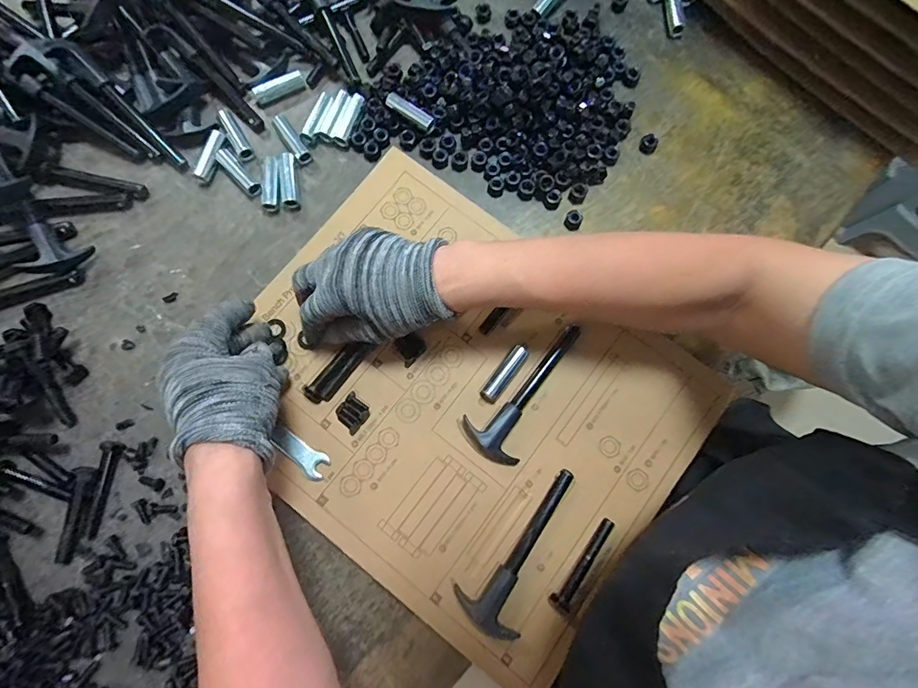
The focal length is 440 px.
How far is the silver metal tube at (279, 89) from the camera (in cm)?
43.8
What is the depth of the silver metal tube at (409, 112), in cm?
42.1
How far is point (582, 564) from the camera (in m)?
0.334
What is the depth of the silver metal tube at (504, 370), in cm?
37.4
